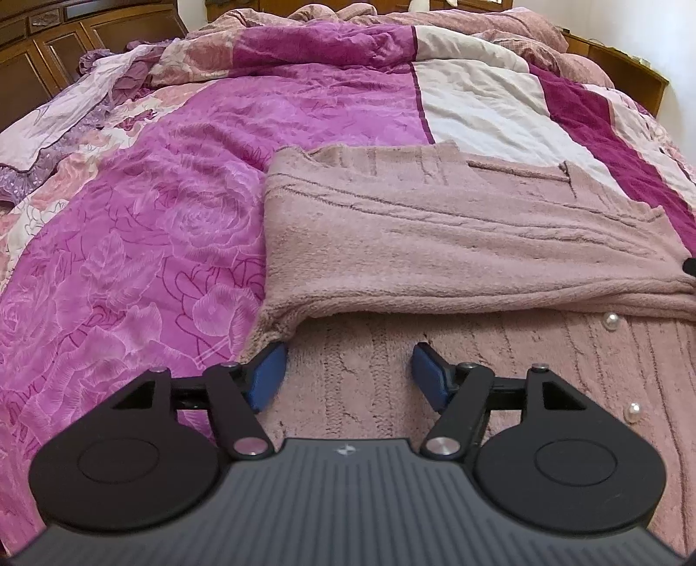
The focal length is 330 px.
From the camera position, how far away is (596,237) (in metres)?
0.198

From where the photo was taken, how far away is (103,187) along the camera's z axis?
0.276 m

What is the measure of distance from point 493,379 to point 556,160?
0.385 metres

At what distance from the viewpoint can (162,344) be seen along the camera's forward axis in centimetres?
15.5

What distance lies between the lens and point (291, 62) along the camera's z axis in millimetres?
568

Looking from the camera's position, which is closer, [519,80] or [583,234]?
[583,234]

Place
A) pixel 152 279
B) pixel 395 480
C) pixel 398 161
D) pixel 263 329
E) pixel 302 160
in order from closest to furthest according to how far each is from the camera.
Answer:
pixel 395 480 → pixel 263 329 → pixel 152 279 → pixel 302 160 → pixel 398 161

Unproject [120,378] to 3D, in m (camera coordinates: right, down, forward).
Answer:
(-0.123, 0.056, 0.139)

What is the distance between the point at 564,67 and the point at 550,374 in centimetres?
97.6

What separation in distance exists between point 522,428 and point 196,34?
3.700 feet

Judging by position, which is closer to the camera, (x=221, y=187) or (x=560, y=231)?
(x=560, y=231)

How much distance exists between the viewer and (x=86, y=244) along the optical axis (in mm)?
215

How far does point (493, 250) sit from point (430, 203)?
2.37 inches

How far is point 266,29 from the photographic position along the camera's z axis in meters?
0.527

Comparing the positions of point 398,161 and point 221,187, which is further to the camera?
point 398,161

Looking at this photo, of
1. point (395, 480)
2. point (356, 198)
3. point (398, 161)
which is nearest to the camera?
point (395, 480)

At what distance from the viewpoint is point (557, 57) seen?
60.6cm

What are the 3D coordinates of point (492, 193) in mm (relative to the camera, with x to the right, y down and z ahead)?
(119, -67, 246)

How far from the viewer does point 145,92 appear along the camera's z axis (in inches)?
22.43

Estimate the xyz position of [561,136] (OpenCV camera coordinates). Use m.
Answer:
(0.348, -0.225, 0.413)

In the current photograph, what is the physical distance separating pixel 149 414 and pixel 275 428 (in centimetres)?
7.4

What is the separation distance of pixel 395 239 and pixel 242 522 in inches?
6.61

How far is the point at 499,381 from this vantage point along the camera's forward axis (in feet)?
0.309
